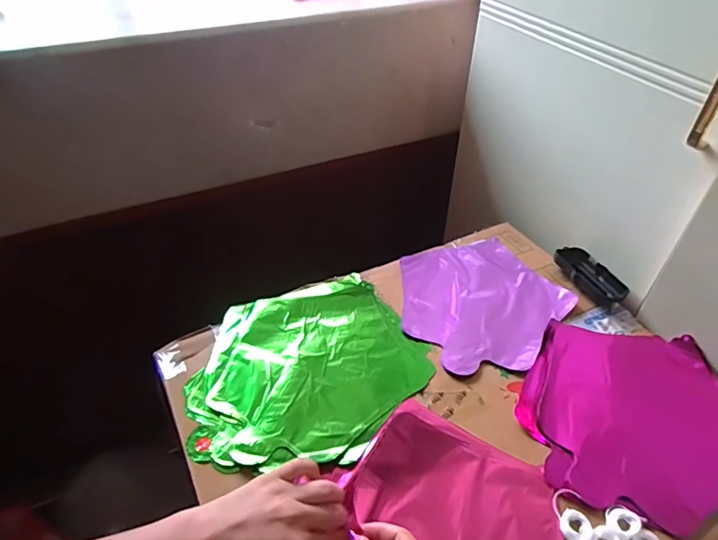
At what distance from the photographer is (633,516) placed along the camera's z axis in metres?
0.442

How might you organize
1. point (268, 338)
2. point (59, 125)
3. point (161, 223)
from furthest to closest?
1. point (161, 223)
2. point (59, 125)
3. point (268, 338)

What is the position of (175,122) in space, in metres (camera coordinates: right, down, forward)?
(-0.411, -0.331, 1.066)

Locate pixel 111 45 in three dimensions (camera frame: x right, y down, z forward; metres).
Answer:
(-0.419, -0.379, 0.806)

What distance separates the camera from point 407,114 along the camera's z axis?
108.4 cm

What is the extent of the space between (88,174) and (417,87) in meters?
0.709

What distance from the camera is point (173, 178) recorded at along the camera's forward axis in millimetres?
1149

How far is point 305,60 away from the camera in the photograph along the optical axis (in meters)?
0.946

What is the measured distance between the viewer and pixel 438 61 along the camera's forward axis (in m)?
1.020

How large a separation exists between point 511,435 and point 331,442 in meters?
0.192

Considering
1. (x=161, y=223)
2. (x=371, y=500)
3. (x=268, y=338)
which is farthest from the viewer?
(x=161, y=223)

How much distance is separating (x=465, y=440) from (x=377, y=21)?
0.790 m

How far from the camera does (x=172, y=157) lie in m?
1.117

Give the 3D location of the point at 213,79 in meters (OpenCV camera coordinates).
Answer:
(-0.313, -0.410, 1.027)

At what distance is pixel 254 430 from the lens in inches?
20.19

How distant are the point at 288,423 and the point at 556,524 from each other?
0.278 metres

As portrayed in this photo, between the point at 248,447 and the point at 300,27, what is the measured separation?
2.448 feet

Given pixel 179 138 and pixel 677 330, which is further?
pixel 179 138

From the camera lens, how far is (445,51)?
39.76 inches

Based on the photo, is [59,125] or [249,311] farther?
[59,125]

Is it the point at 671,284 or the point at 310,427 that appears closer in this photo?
the point at 310,427

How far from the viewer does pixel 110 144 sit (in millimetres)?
961

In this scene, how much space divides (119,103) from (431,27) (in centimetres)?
63.7
